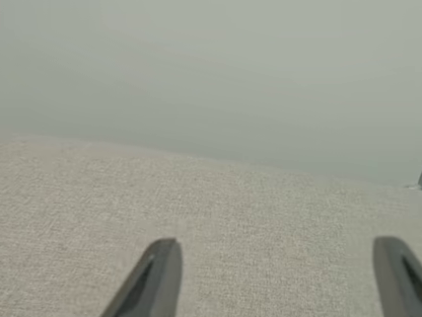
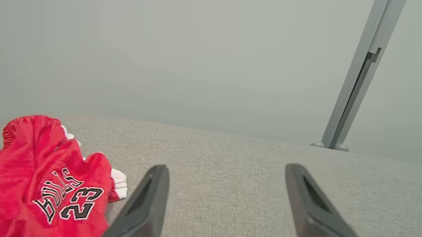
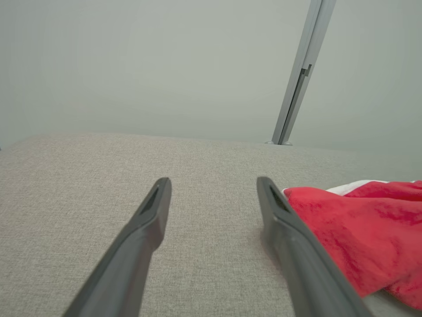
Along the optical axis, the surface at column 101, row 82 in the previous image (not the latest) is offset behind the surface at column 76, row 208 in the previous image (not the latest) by 48.3 cm.
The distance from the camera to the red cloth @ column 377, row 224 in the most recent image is 21.0 cm.
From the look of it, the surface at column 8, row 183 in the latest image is 28.3 cm from the camera.
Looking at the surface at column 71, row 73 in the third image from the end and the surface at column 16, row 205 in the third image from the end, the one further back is the surface at column 71, row 73 in the third image from the end.
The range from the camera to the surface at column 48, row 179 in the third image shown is 29.2 cm.
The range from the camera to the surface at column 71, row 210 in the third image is 24.6 cm.
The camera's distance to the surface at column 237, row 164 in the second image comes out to 38.0 cm.
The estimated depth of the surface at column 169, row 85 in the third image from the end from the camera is 72.7 cm.
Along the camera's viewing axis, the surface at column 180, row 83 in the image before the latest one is 72.1 cm out.
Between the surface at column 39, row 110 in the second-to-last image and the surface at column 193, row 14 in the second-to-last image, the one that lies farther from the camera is the surface at column 39, row 110 in the second-to-last image.
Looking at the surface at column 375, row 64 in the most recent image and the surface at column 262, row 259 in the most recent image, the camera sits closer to the surface at column 262, row 259 in the most recent image.
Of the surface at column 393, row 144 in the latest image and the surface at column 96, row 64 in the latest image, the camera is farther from the surface at column 393, row 144 in the latest image.
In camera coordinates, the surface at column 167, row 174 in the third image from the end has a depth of 43.1 cm.
